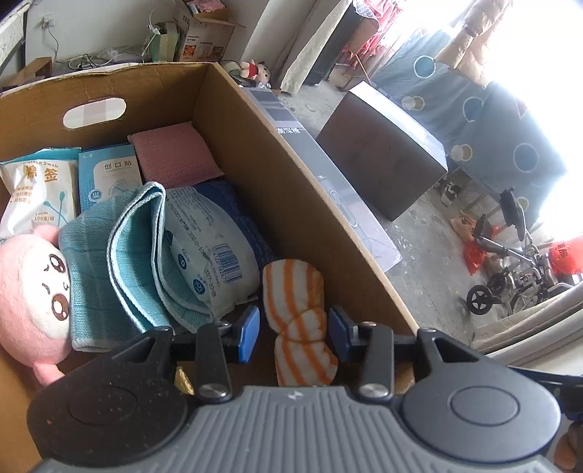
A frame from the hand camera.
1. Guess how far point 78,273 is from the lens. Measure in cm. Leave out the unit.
13.9
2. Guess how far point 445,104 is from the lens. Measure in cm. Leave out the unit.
154.2
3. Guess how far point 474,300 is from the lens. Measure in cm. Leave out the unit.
119.2
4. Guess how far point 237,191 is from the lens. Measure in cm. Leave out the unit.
24.8
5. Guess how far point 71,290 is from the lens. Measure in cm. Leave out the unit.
12.8
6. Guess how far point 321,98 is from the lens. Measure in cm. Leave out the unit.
167.1
